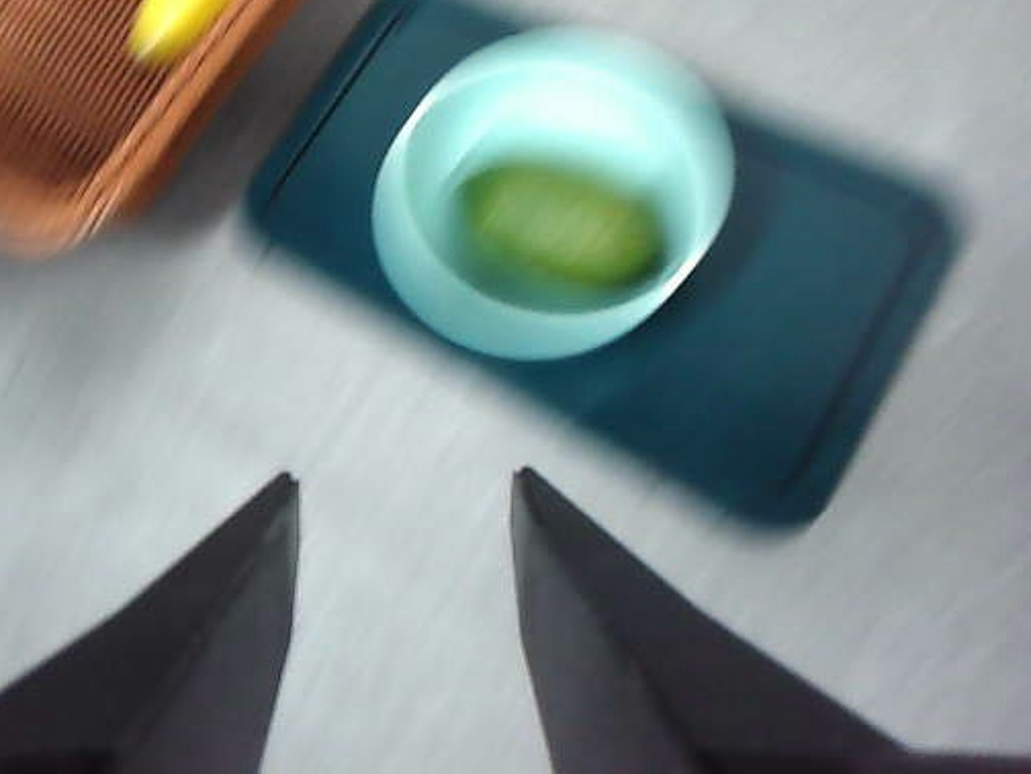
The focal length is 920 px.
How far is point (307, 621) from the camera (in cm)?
35.6
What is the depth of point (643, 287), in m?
0.33
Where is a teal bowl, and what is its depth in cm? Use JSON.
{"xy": [569, 97], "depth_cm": 36.2}
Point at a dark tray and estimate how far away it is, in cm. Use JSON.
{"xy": [749, 385], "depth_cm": 35.3}
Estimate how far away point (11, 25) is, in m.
0.46
